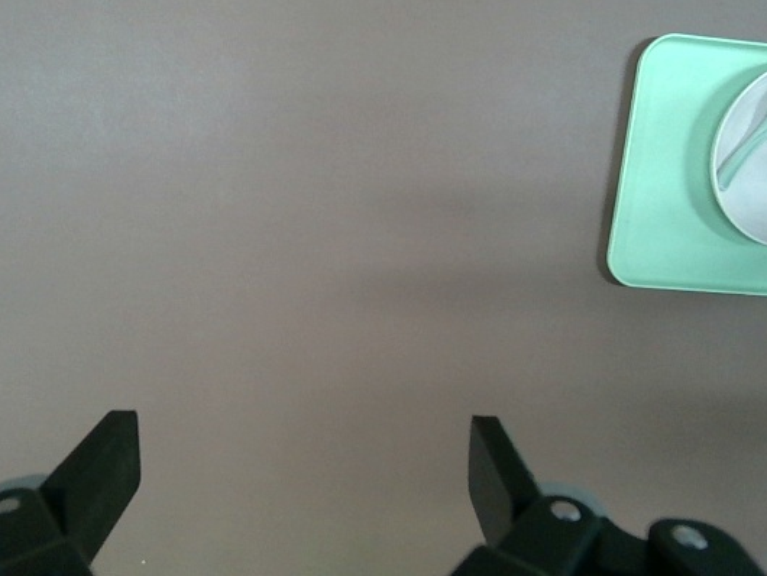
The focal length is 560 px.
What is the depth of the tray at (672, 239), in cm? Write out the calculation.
True span ≈ 26.7 cm
Opposite edges: (702, 289), (718, 40)
Apparent span = sqrt((718 - 702)^2 + (289 - 40)^2) = 250 px
Depth = focal length * true span / apparent span = 560 * 26.7 / 250 = 59.8 cm
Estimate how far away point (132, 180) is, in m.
0.560
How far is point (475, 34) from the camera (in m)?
0.561
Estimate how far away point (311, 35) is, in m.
0.550
